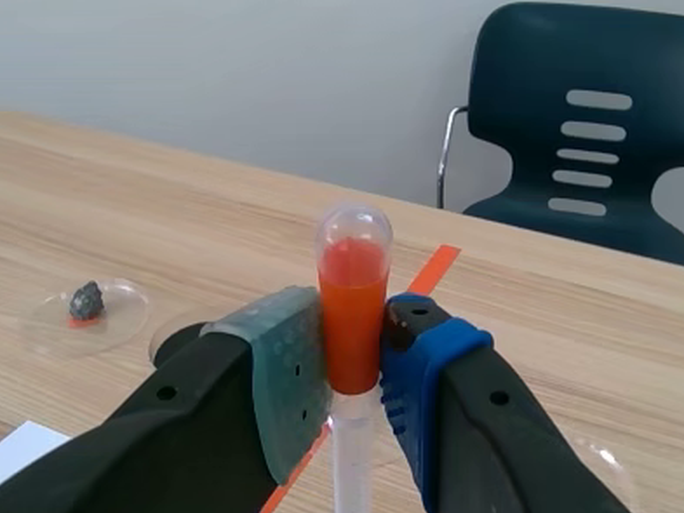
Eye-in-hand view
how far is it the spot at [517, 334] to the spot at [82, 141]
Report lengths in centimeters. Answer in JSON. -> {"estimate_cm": 57.2}
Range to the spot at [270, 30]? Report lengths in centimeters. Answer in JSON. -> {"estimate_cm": 116.7}
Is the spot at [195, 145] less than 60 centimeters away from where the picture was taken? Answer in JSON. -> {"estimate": false}
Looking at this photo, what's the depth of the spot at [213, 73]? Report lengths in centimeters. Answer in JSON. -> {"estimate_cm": 119.2}
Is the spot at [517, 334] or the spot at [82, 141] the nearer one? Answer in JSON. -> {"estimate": "spot at [517, 334]"}
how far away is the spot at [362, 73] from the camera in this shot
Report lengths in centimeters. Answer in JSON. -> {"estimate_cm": 122.8}
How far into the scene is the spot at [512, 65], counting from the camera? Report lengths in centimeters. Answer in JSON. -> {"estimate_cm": 113.1}
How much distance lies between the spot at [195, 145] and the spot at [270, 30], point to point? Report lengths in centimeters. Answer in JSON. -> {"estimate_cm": 24.3}
